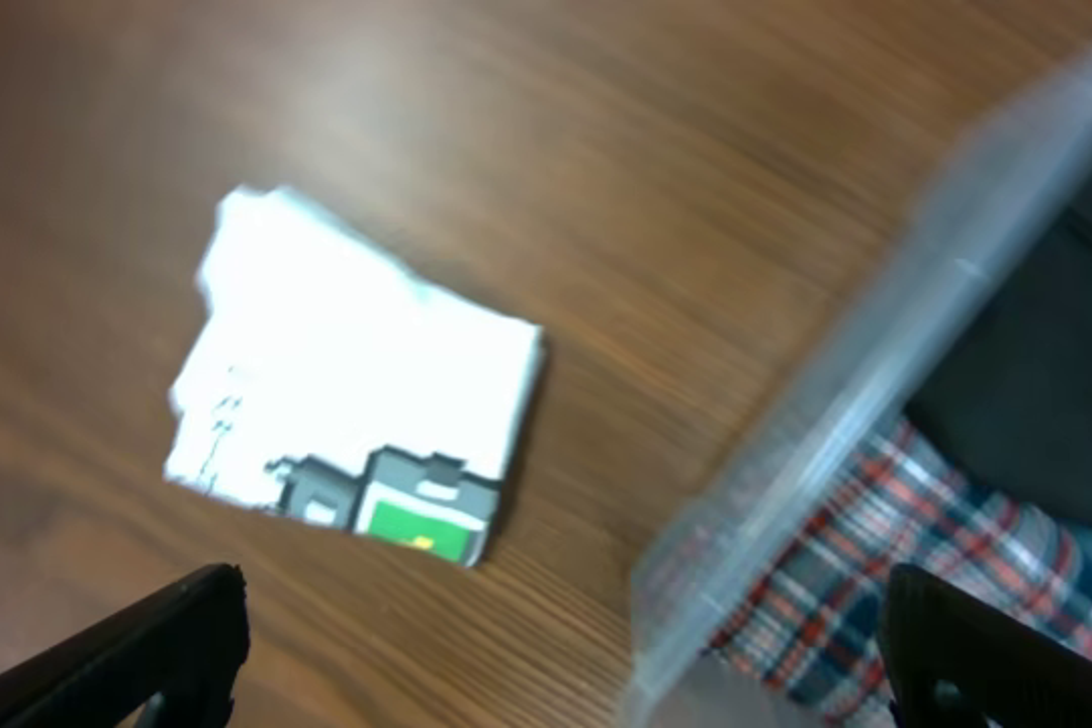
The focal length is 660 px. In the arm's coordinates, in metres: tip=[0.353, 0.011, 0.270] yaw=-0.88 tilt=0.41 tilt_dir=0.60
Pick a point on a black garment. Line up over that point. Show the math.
Black garment: pixel (1062, 405)
Where the gripper would land: (547, 398)
Offset right in the image ≈ 0.227 m
Offset up in the image ≈ 0.009 m
Image right, in the arm's axes = (cos(yaw), sin(yaw)) = (cos(-0.88), sin(-0.88)) = (0.637, -0.771)
Image up, in the arm's axes = (-sin(yaw), cos(yaw)) = (0.771, 0.637)
Move = offset right * image right + offset up * image up = 0.227 * (0.637, -0.771) + 0.009 * (0.771, 0.637) = (0.152, -0.169) m
Target = tip + move = (0.353, 0.011) + (0.152, -0.169) = (0.505, -0.158) m
Distance to move = sqrt(0.152^2 + (-0.169)^2) = 0.227 m
Lined up already (within 0.02 m)? 0.227 >= 0.02, so no
